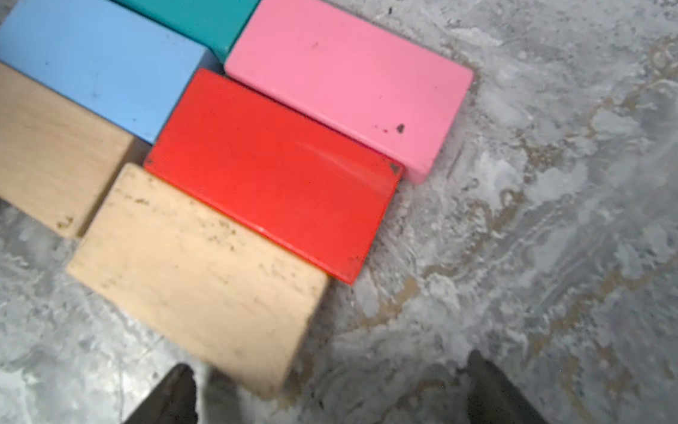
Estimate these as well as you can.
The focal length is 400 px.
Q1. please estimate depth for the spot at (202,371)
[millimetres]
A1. 106

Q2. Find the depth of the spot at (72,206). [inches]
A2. 3.9

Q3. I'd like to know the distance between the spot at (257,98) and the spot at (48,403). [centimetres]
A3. 8.9

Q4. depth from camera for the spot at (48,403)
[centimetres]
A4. 10.7

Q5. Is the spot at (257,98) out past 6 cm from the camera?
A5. Yes

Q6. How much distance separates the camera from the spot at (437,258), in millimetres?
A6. 107

